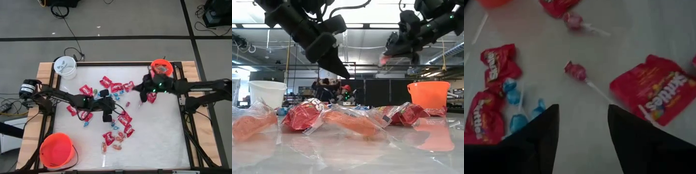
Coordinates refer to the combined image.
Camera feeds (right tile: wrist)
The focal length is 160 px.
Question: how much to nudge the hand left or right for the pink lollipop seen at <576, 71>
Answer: left by 0.004 metres

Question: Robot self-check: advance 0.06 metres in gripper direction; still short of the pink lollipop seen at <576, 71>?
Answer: yes

